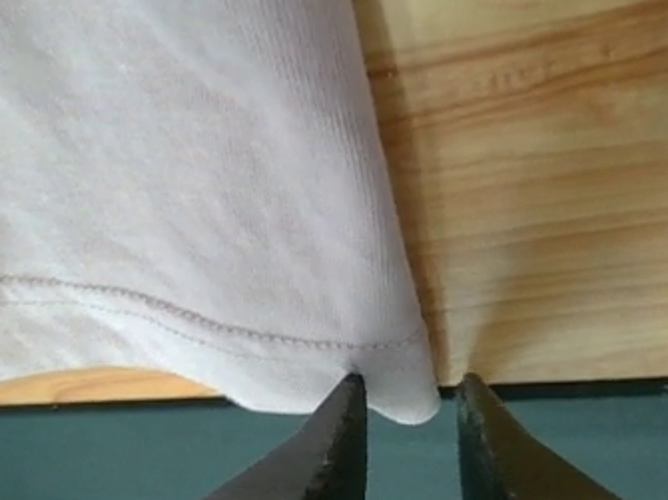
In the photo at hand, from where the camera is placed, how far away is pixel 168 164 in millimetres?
127

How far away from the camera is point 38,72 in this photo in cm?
12.4

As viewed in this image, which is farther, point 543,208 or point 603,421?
point 603,421

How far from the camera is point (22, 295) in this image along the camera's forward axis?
164mm

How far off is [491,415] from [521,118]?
49 mm

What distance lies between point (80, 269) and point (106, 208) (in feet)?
0.066

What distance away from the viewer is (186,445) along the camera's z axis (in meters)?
0.198

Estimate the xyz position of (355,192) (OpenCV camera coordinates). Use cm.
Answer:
(0.3, -0.8, 11.5)

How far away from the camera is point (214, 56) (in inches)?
4.22

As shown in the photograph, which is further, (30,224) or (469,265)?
(30,224)

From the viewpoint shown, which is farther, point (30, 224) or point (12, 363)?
point (12, 363)

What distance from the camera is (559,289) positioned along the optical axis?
0.120m

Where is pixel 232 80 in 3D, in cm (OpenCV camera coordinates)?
(-1.4, -2.3, 11.0)

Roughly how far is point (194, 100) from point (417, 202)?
0.036 metres

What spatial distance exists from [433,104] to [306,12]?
0.068 feet

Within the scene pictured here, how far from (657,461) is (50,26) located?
12.7 cm

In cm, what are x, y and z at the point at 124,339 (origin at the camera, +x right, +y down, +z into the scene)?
(-4.3, 1.9, 16.5)

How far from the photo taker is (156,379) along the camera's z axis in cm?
18.1

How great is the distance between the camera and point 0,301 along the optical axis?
16.8 centimetres

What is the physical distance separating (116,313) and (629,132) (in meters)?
0.104

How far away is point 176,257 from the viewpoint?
0.141m

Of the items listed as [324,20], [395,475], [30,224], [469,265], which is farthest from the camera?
[395,475]

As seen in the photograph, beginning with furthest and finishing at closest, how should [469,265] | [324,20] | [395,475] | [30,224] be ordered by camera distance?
[395,475] > [30,224] > [469,265] > [324,20]
